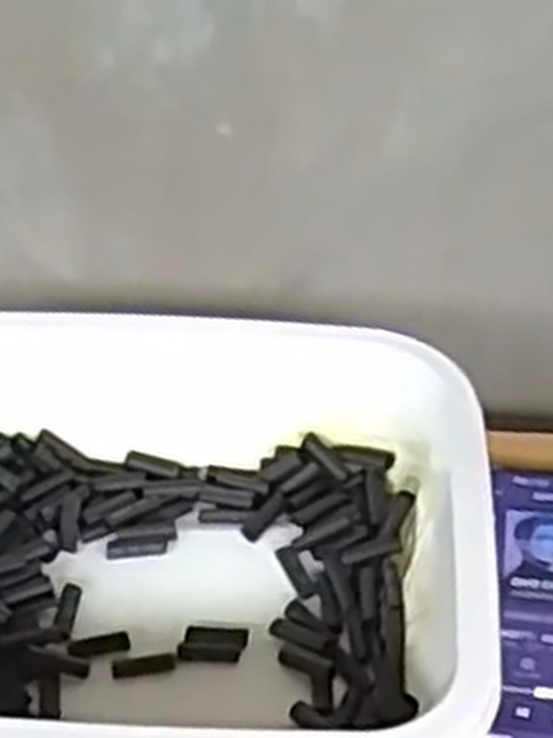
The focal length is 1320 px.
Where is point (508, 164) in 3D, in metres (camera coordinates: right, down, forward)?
(0.104, -0.090, 0.616)

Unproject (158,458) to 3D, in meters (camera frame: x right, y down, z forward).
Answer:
(-0.053, 0.040, 0.590)

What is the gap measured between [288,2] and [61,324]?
16.7 cm

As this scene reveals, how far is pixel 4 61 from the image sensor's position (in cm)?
60.3

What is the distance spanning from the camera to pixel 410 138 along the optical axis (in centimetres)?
60.9

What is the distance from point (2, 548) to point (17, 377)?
0.082 meters

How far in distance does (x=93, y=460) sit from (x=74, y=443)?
12 mm

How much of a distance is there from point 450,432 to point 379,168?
0.495 ft

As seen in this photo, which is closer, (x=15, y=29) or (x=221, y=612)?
(x=221, y=612)

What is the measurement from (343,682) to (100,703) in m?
0.095

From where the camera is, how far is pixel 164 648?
0.526m

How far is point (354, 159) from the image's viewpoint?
61.6 centimetres

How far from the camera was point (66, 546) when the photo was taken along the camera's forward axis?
559 millimetres

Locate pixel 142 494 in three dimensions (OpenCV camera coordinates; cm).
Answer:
(-5.9, 5.5, 57.6)

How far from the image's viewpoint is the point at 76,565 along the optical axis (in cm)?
55.2

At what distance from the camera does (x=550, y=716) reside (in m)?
0.506

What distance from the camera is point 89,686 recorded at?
1.663ft

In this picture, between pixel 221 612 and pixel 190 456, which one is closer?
pixel 221 612

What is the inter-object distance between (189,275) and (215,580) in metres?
0.192

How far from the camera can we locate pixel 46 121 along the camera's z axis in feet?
2.037
